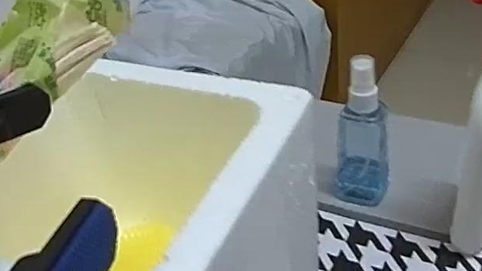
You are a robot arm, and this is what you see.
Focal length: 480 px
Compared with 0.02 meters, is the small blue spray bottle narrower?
No.
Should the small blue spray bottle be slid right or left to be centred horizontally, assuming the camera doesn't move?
Left.
